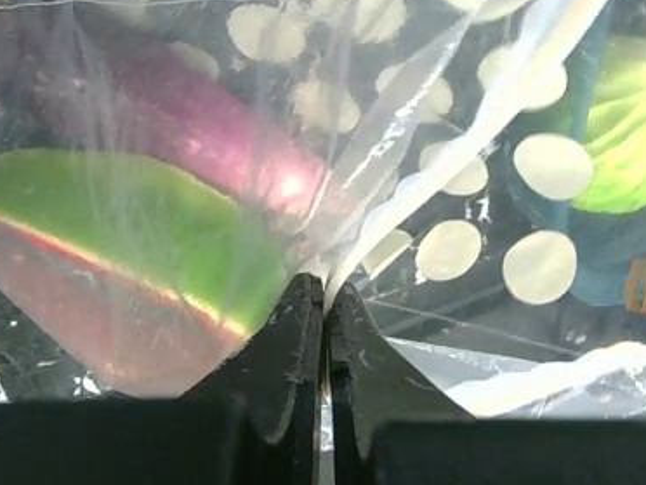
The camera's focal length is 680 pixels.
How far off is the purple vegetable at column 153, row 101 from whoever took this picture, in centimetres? 16.8 centimetres or so.
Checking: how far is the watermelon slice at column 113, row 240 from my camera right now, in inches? Estimated at 6.5 inches.
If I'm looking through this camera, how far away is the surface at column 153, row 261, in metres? Somewhere near 0.166 metres.
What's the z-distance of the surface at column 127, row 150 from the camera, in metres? 0.167 metres.
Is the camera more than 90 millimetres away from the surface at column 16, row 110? Yes.
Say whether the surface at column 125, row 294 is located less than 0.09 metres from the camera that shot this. No.
